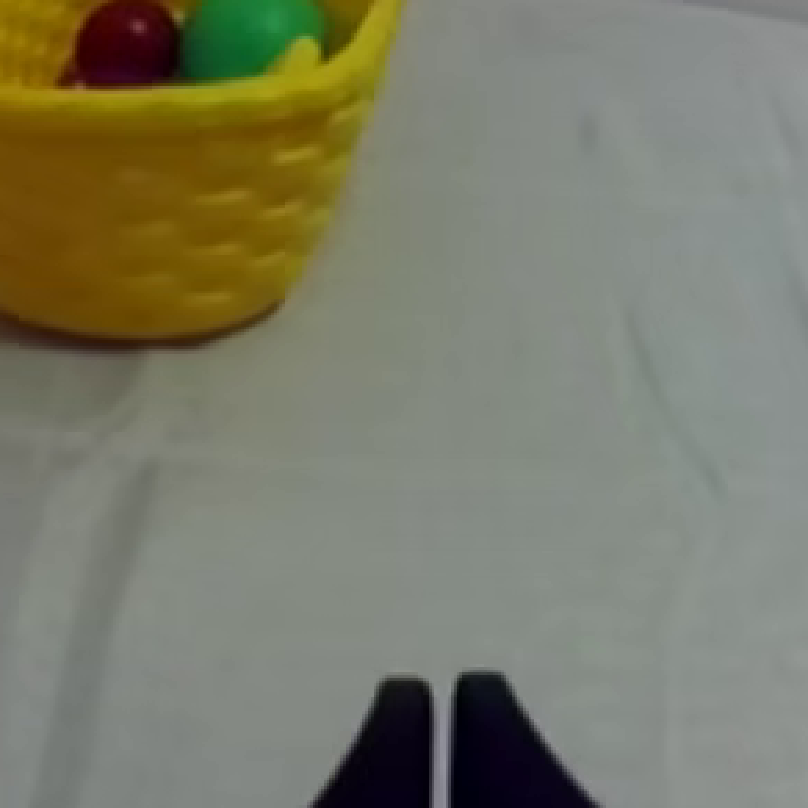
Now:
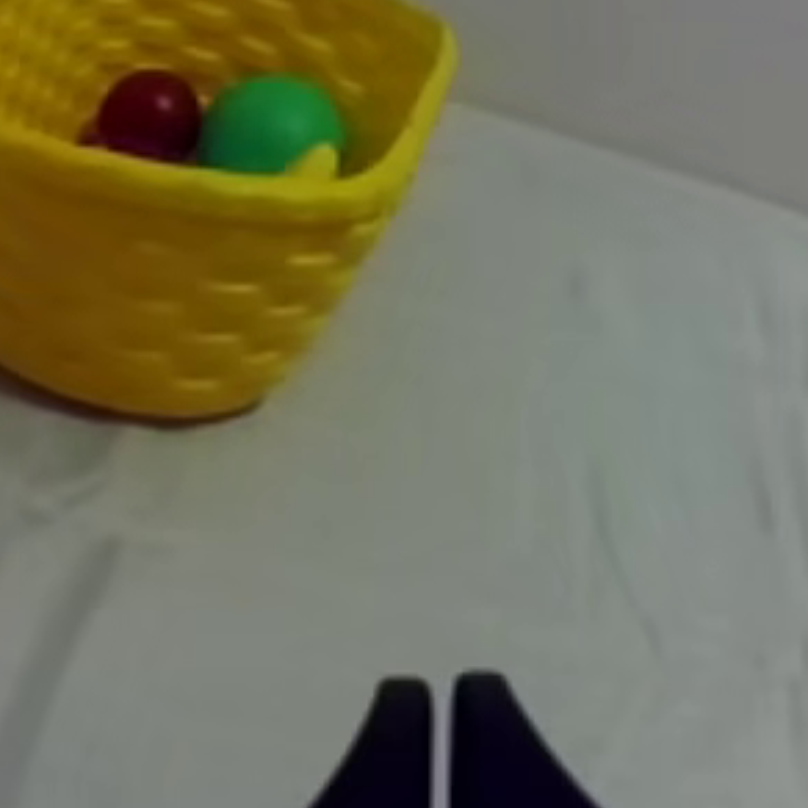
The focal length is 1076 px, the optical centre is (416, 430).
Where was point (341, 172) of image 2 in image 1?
[322, 61]
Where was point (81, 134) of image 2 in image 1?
[62, 74]
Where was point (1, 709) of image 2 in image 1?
[61, 658]
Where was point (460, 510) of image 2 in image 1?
[498, 378]
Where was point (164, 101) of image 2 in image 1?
[138, 24]
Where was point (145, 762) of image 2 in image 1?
[210, 686]
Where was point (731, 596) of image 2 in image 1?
[788, 424]
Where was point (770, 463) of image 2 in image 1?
out of view
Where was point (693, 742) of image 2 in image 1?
[766, 581]
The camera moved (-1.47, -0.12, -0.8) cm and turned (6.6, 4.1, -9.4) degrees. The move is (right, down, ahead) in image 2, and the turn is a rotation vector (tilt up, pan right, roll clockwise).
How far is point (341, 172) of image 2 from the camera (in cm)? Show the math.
In image 1: (322, 61)
Lens distortion: too large to triangulate
Depth by eye: about 43.8 cm
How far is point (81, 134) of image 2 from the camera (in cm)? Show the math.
In image 1: (62, 74)
Lens distortion: too large to triangulate
Depth by eye: about 47.3 cm
